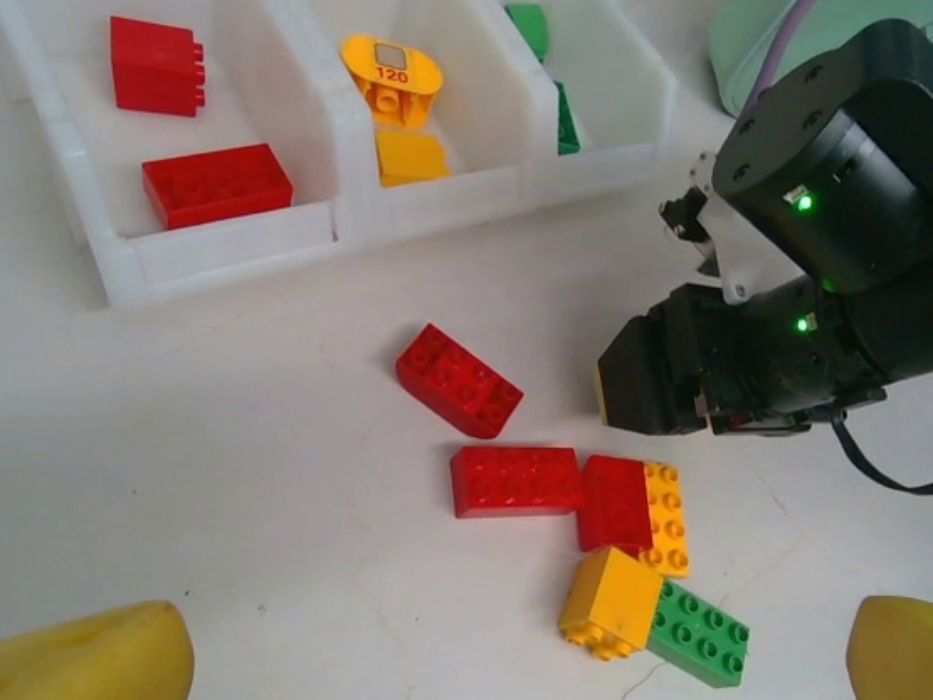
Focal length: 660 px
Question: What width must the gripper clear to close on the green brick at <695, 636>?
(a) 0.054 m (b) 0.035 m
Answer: b

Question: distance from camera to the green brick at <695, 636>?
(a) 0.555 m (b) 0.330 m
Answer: b

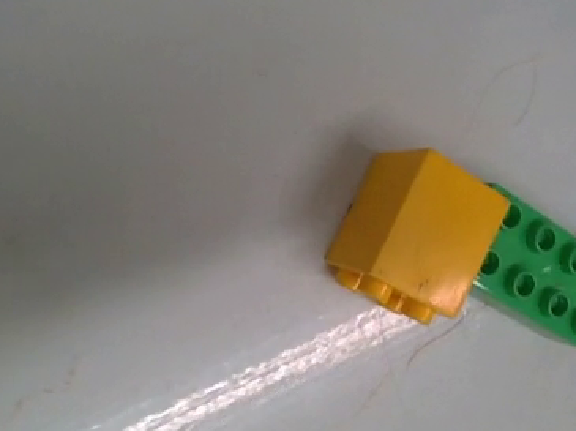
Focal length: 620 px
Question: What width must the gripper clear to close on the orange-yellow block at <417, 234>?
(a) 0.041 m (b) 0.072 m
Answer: a

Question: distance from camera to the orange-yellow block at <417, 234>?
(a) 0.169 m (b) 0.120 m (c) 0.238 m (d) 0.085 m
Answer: a

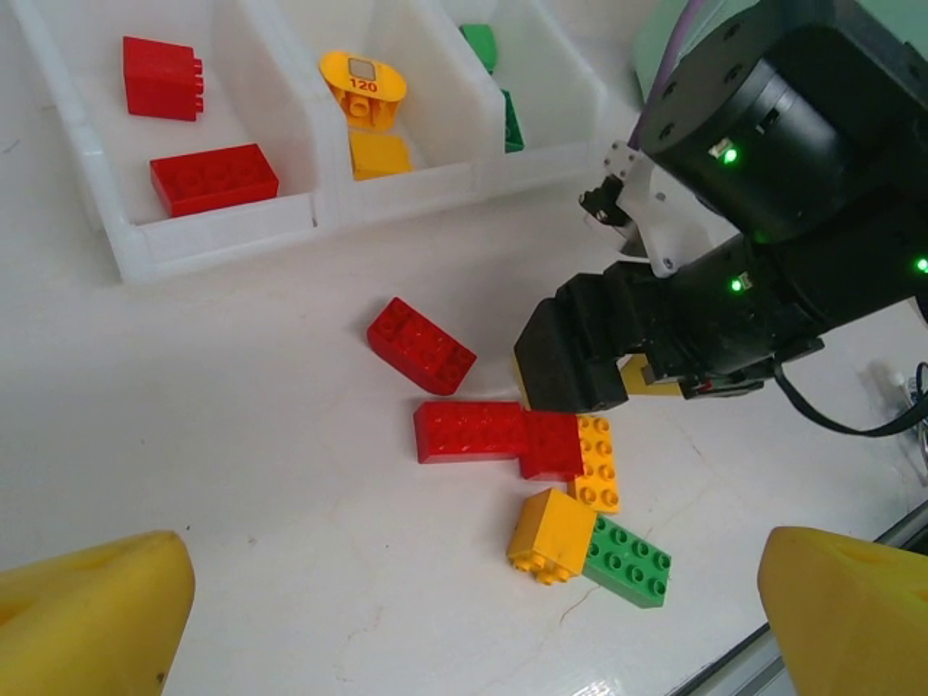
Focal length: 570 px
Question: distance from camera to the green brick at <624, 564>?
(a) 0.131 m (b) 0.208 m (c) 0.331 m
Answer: c

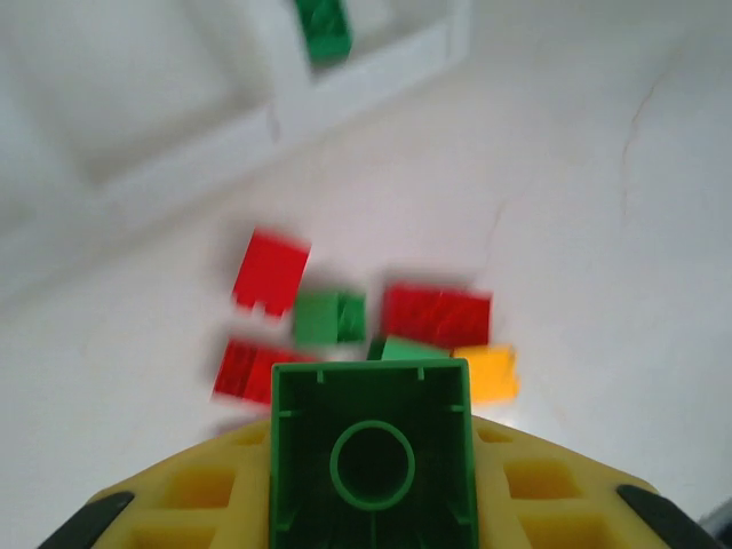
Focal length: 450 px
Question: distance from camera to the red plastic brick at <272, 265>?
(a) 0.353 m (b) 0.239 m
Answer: b

